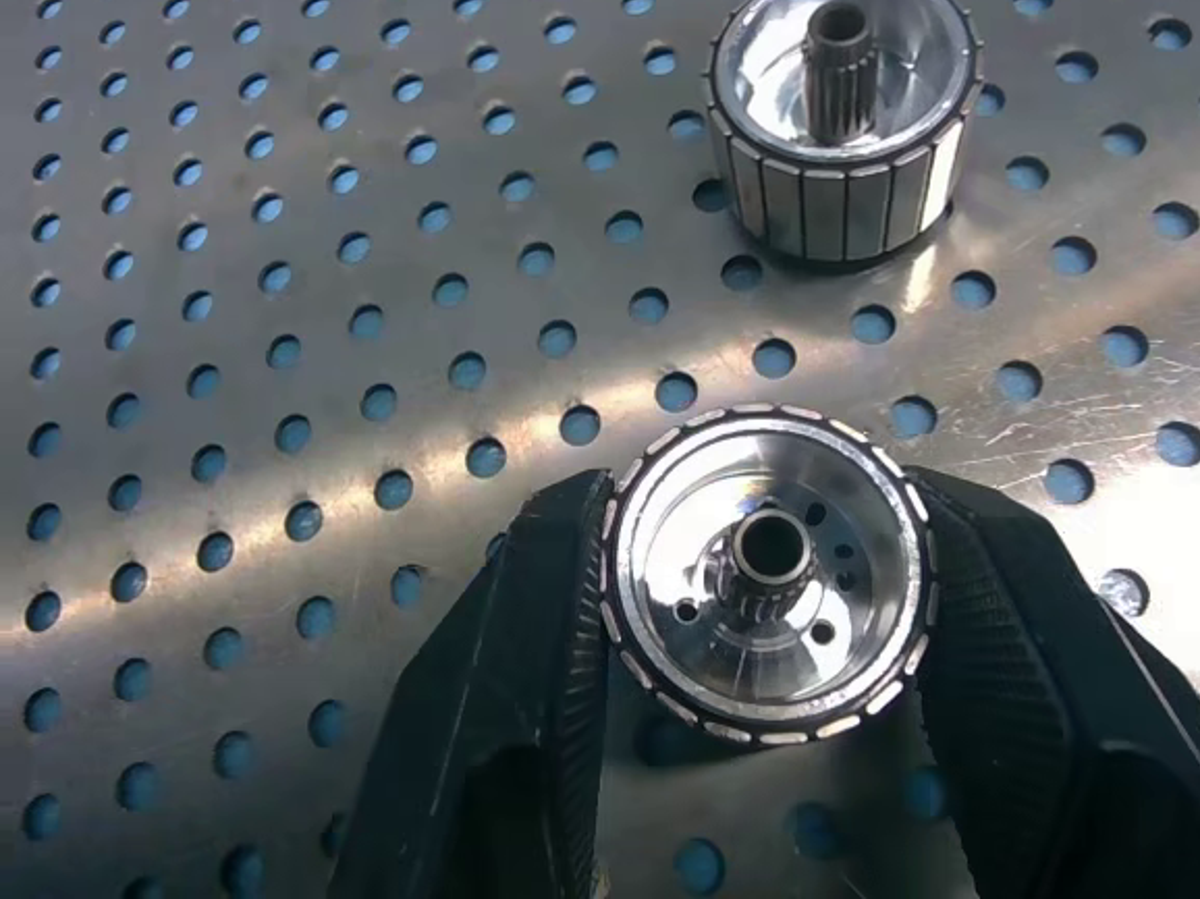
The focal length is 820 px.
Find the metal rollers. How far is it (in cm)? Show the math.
Location: (762, 578)
Edge pixels: (758, 741), (780, 408)
Span in the image = sqrt((780 - 758)^2 + (741 - 408)^2) = 334 px
Physical span: about 3.5 cm
Distance = focal length * physical span / span in the image = 820 * 3.5 / 334 = 8.6 cm
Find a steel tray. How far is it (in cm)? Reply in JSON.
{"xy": [250, 279], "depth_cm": 15.0}
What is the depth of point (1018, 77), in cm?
13.3
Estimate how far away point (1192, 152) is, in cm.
12.3
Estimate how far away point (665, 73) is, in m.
0.148
